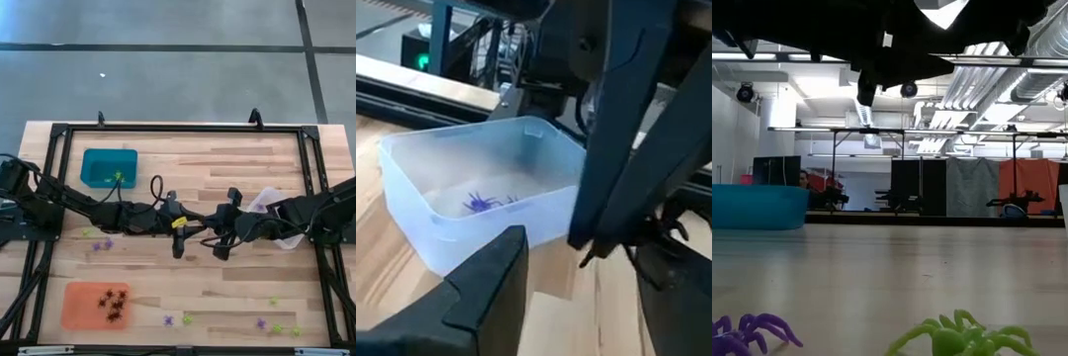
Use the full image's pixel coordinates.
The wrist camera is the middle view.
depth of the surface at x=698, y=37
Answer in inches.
4.7 inches

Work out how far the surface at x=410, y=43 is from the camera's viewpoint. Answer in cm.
206.6 centimeters

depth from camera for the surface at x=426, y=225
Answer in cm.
32.0 centimeters

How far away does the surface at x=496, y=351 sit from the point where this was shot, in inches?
2.7 inches

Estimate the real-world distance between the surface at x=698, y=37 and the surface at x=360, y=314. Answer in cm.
27.9 centimeters

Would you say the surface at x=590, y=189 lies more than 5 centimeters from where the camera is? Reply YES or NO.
YES

